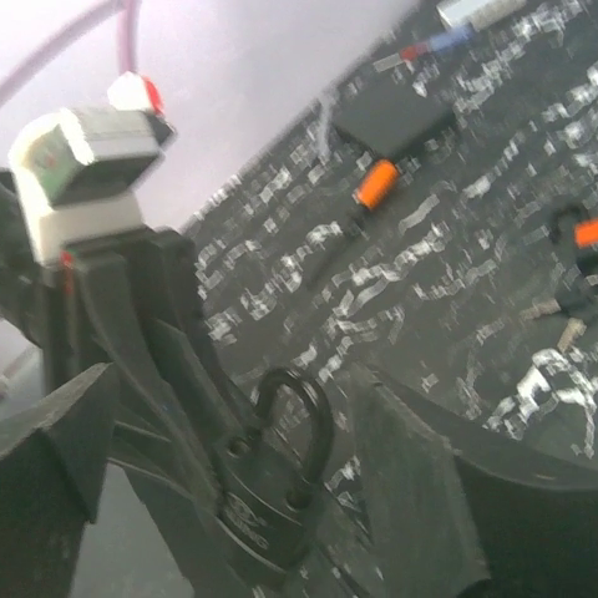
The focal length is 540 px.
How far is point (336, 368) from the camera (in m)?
0.553
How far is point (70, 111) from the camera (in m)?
0.208
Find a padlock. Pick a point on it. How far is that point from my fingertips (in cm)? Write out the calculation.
Where the fingertips would meet: at (212, 368), depth ~ 14.9 cm
Padlock: at (272, 505), depth ~ 21.4 cm
Ahead = object depth - fingertip depth = 21.4 - 14.9 = 6.5 cm
Right of the fingertips ~ 2.0 cm
Down from the fingertips ~ 6.2 cm
Distance = sqrt(ahead**2 + right**2 + down**2) = sqrt(6.5**2 + 2.0**2 + 6.2**2) = 9.2 cm
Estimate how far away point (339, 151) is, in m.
0.764
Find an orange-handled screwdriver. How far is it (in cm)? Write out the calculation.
Position in the image: (381, 177)
Edges: (308, 287), (391, 164)
Size in pixels = sqrt((391 - 308)**2 + (287 - 164)**2) = 148 px
True size ~ 18.0 cm
Distance from the camera = focal length * true size / size in pixels = 540 * 18.0 / 148 = 65.7 cm
